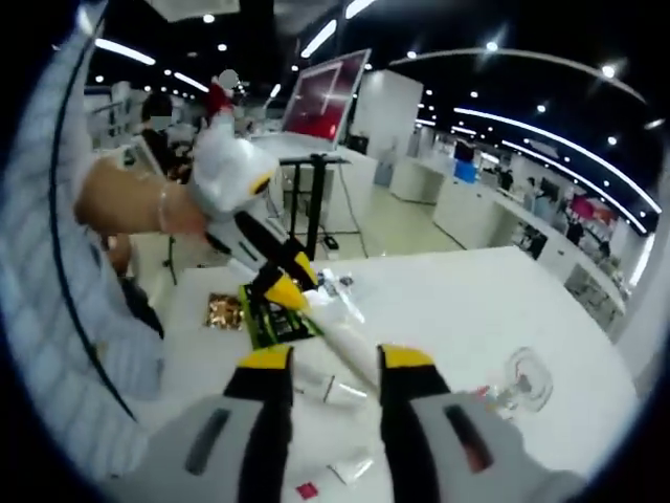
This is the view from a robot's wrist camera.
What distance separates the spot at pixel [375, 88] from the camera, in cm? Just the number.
335.0
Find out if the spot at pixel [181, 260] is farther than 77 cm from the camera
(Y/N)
Y
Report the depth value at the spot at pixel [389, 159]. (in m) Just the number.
3.863
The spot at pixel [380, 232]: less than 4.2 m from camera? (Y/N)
Y
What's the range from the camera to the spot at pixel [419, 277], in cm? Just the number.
42.9
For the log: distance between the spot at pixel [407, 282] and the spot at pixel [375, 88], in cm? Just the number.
437.0
